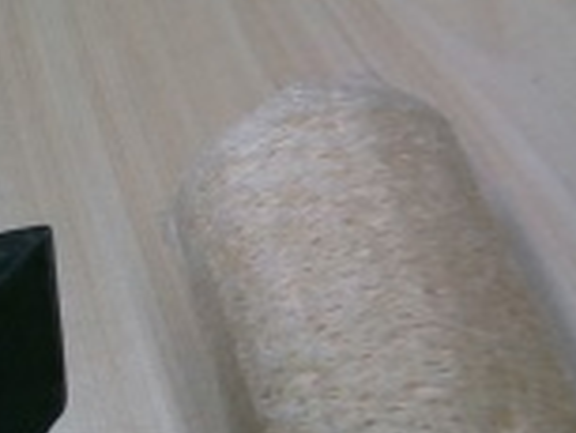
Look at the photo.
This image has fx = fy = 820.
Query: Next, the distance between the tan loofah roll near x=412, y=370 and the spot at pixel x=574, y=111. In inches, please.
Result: roughly 3.7 inches
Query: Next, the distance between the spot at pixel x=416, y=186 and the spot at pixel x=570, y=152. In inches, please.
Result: roughly 2.6 inches
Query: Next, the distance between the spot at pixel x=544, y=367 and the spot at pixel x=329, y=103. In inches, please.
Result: roughly 1.9 inches
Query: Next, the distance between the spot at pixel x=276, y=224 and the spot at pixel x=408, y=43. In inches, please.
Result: roughly 3.5 inches
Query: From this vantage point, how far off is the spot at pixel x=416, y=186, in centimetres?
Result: roughly 11.6 centimetres
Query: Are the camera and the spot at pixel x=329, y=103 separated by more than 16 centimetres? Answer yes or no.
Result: no
